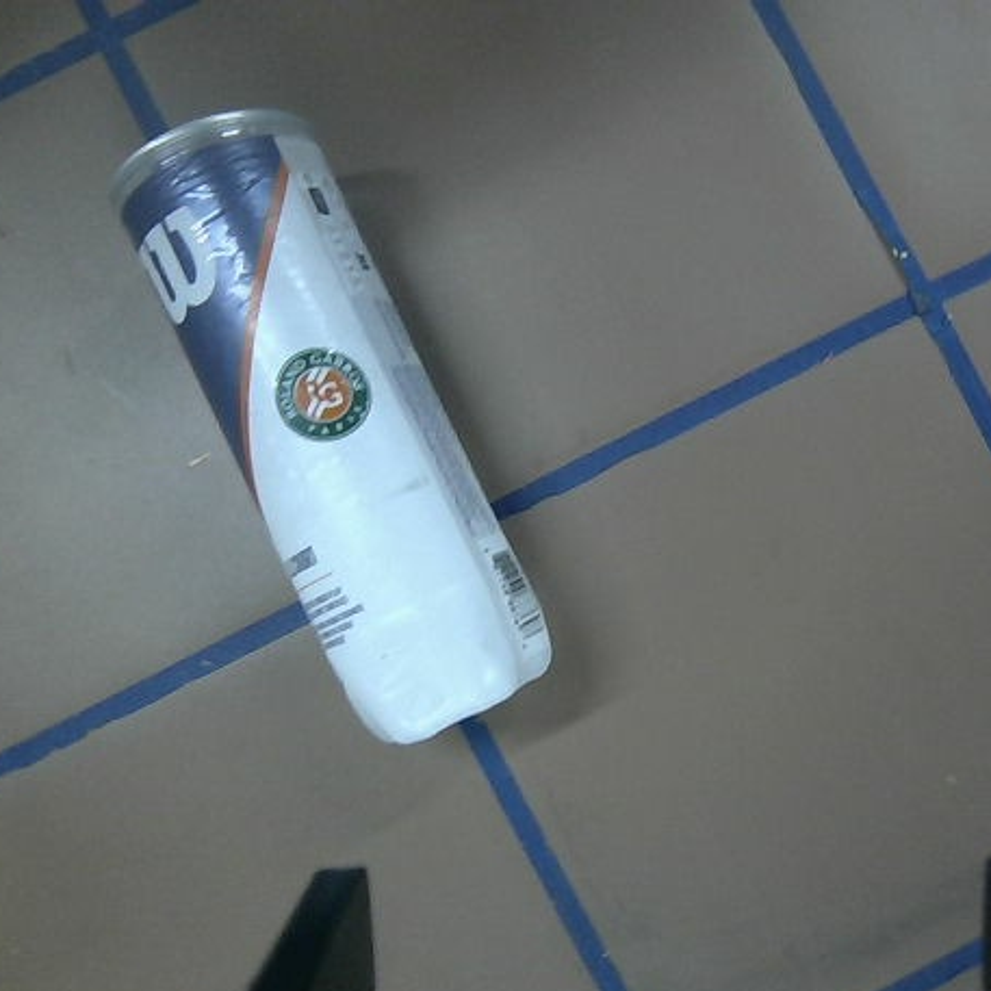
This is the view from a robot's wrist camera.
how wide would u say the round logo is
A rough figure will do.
roughly 29 mm
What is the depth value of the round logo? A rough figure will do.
roughly 324 mm
